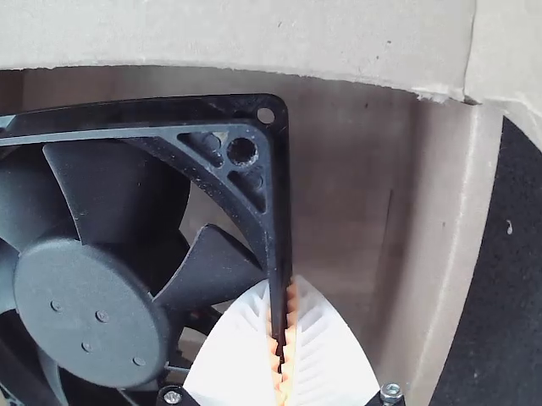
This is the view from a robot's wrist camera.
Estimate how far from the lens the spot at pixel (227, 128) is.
~4.1 inches

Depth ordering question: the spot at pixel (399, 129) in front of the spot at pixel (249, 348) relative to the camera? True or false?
false

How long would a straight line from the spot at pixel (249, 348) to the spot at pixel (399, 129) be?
~3.6 inches

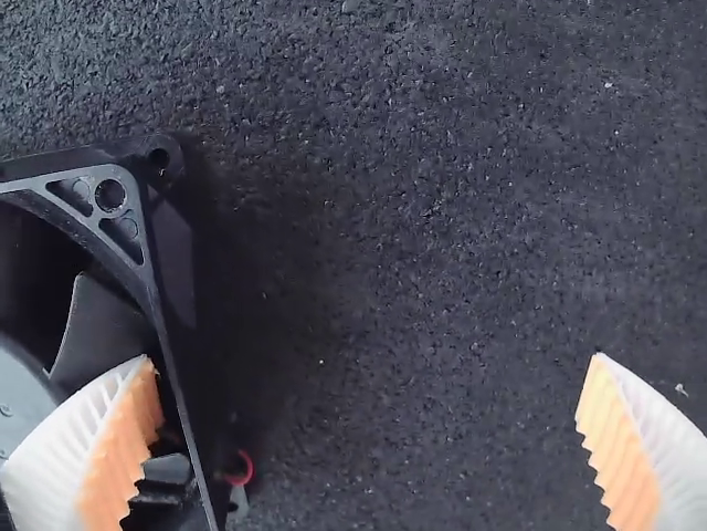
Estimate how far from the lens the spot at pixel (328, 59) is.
~4.1 inches

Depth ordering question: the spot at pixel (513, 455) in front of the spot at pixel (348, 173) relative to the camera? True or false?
false

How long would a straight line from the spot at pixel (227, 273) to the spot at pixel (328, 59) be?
~1.8 inches

